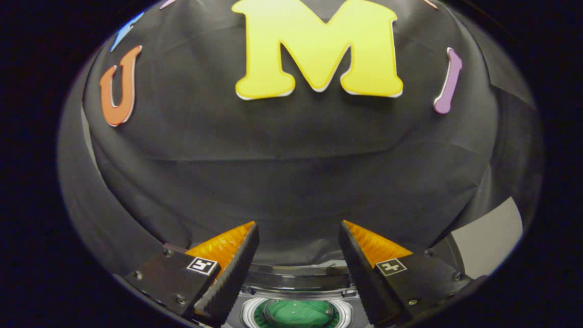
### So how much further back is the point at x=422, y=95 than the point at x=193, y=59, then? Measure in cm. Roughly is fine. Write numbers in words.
Five centimetres.

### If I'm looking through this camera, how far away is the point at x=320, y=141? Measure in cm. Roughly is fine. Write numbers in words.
Forty centimetres.

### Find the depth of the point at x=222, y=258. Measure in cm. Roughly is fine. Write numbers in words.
Eight centimetres.

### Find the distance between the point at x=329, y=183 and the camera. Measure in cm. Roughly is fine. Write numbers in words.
Forty-eight centimetres.

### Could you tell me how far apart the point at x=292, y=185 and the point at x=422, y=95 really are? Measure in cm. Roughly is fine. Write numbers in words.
Fifty centimetres.

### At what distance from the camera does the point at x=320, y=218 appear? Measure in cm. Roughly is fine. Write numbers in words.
Forty-eight centimetres.

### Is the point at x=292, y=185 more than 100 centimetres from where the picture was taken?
No.

